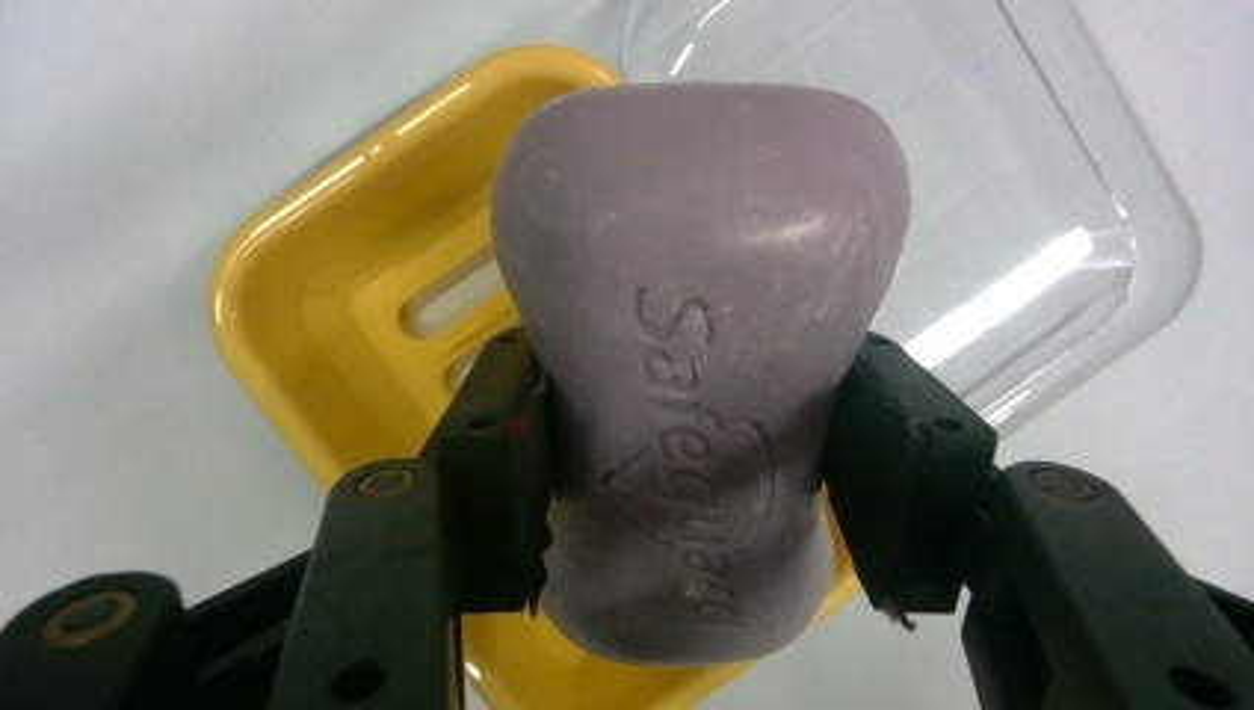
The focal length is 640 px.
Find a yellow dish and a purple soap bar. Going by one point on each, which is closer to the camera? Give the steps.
Yellow dish: at (359, 300), depth ≈ 14.3 cm
Purple soap bar: at (702, 202), depth ≈ 6.9 cm
Depths: 6.9 < 14.3
Closer to the camera: purple soap bar
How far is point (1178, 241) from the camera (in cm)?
16.7
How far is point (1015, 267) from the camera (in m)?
0.164
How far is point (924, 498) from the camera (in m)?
0.071
